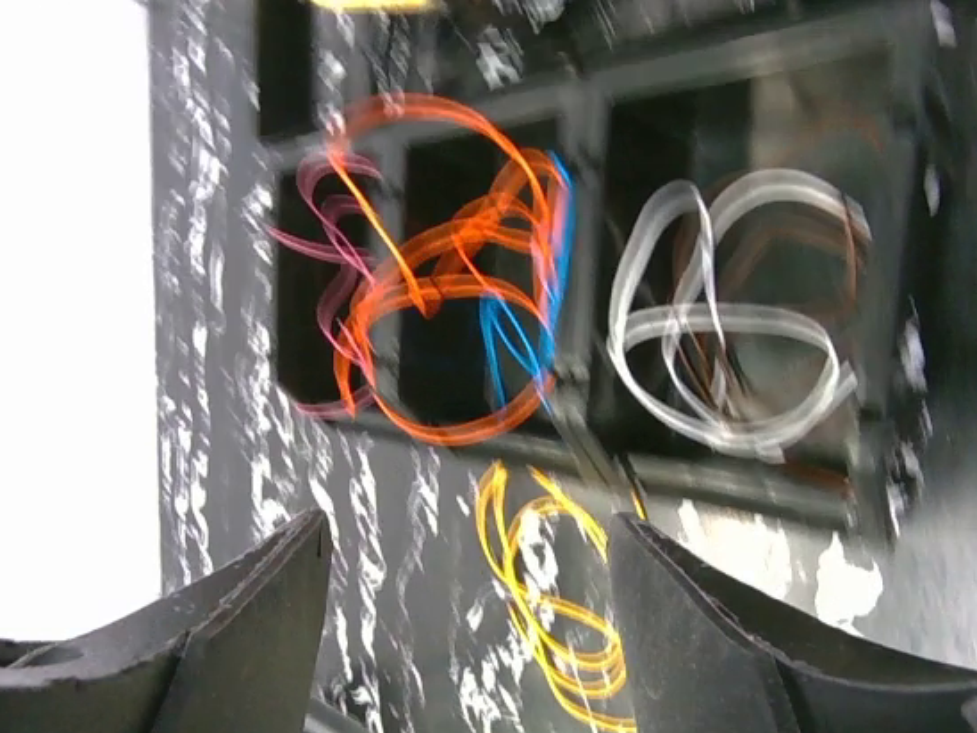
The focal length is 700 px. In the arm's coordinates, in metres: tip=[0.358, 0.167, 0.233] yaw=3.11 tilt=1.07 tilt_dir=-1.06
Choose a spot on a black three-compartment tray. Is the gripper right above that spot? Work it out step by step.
Black three-compartment tray: pixel (835, 97)
Spot straight below the gripper: (779, 475)
Offset right in the picture: about 0.014 m
Offset up in the picture: about 0.155 m
Picture right, in the arm's axes = (cos(yaw), sin(yaw)) = (cos(3.11), sin(3.11)) = (-1.000, 0.032)
Picture up, in the arm's axes = (-sin(yaw), cos(yaw)) = (-0.032, -1.000)
Move = offset right * picture right + offset up * picture up = 0.014 * (-1.000, 0.032) + 0.155 * (-0.032, -1.000) = (-0.019, -0.155) m
Target = tip + move = (0.358, 0.167) + (-0.019, -0.155) = (0.339, 0.012) m
Distance to move = sqrt((-0.019)^2 + (-0.155)^2) = 0.156 m
Lined up (within 0.02 m)? 0.156 >= 0.02, so no
